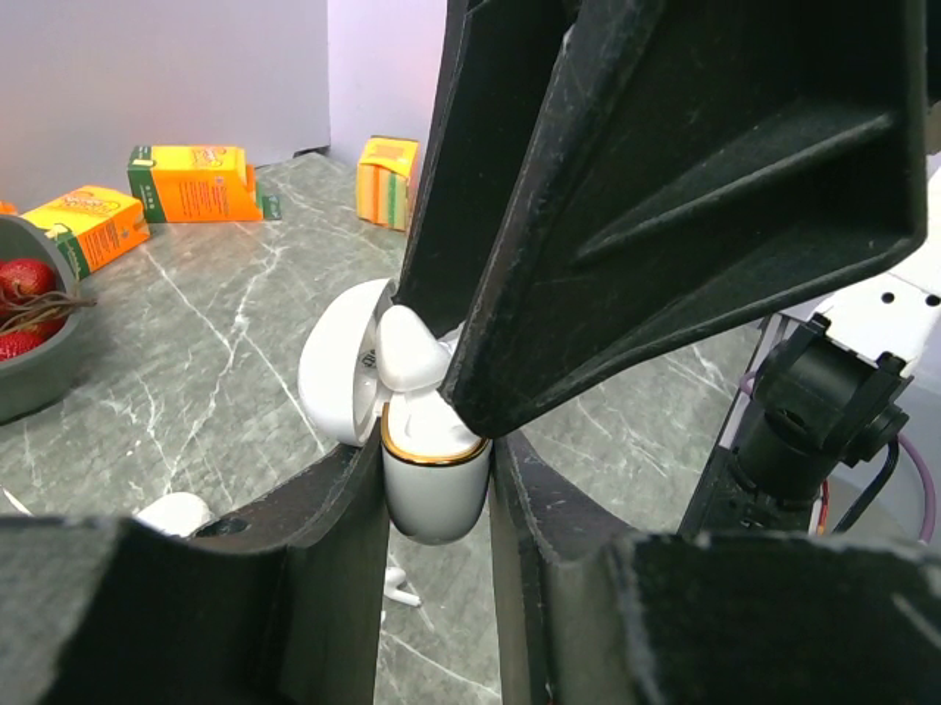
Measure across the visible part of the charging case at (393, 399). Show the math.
Actual size ≈ 5.1 cm
Edges: (325, 313), (481, 508)
Size in the image = √((481 - 325)² + (508 - 313)²) = 250 px
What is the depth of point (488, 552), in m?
0.39
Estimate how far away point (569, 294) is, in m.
0.09
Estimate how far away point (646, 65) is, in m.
0.07
